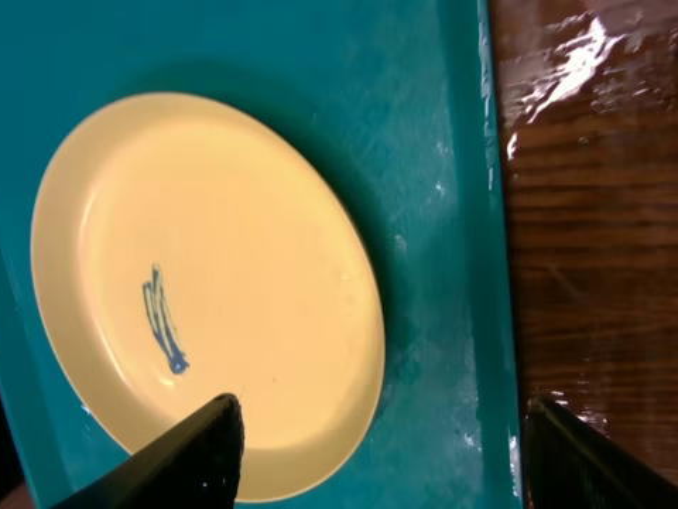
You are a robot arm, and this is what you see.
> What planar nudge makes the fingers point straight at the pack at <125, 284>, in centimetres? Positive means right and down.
Not in frame.
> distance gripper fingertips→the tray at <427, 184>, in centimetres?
10.1
